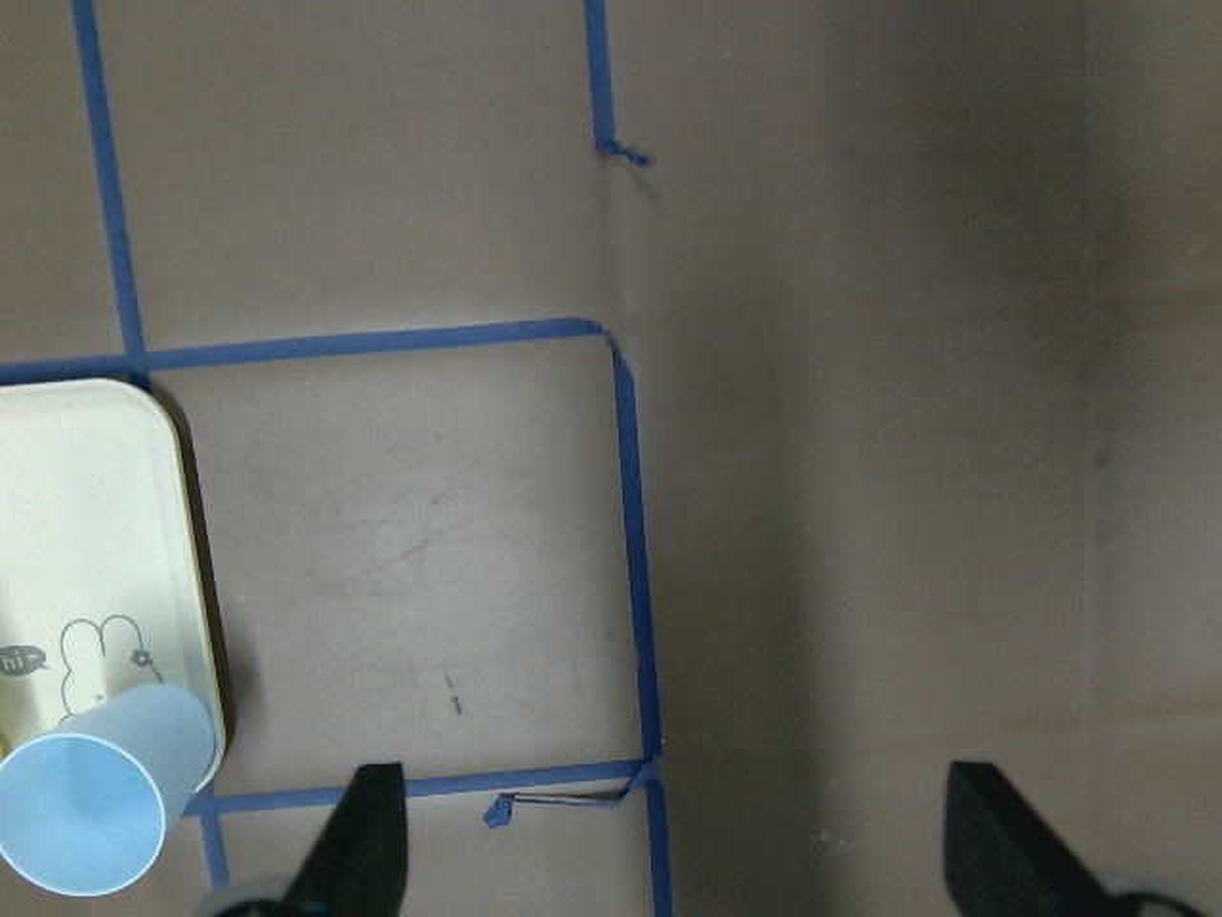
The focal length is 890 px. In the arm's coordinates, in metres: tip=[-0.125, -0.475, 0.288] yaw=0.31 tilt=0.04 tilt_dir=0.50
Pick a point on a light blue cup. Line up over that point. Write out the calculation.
Light blue cup: pixel (96, 791)
Spot straight below the gripper: (622, 512)
Offset right in the picture ≈ -0.265 m
Offset up in the picture ≈ -0.130 m
Picture right, in the arm's axes = (cos(yaw), sin(yaw)) = (cos(0.31), sin(0.31)) = (0.952, 0.305)
Picture up, in the arm's axes = (-sin(yaw), cos(yaw)) = (-0.305, 0.952)
Move = offset right · picture right + offset up · picture up = -0.265 · (0.952, 0.305) + (-0.130) · (-0.305, 0.952) = (-0.213, -0.205) m
Target = tip + move = (-0.125, -0.475) + (-0.213, -0.205) = (-0.338, -0.680) m
Distance to move = √((-0.213)² + (-0.205)²) = 0.296 m
Lined up before the move (within 0.02 m)? 0.296 ≥ 0.02, so no
